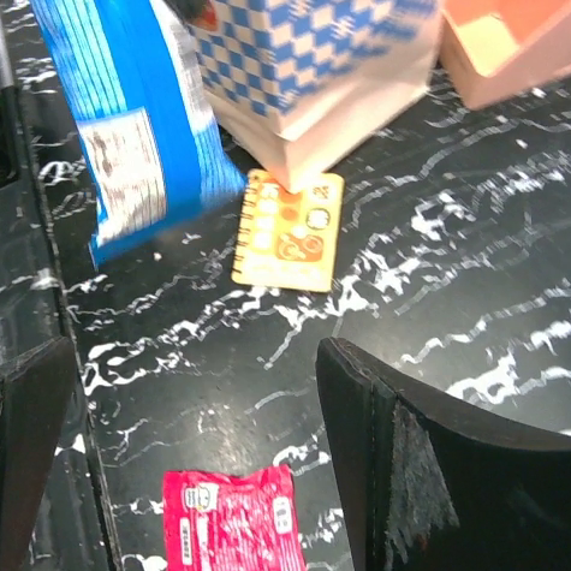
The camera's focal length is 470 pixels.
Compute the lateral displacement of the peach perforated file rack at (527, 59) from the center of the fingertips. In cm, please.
Measured sideways from the fingers, the position of the peach perforated file rack at (527, 59) is 24.0 cm to the right.

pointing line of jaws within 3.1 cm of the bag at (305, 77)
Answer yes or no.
no

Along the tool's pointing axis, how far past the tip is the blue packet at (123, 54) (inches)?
Only counting the approach direction, the blue packet at (123, 54) is forward of the fingertip plane by 1.9 in.

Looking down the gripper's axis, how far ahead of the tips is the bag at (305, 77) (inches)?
The forward distance from the fingertips along the gripper's pointing direction to the bag at (305, 77) is 7.8 in.

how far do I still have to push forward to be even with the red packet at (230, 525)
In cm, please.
For the fingertips to be even with the red packet at (230, 525), the arm must advance 0.6 cm.

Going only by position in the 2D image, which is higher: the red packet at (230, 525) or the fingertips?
The fingertips are higher in the 2D image.

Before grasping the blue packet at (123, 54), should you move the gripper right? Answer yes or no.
no

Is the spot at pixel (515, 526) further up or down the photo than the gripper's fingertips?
In the photo, the spot at pixel (515, 526) appears further down.

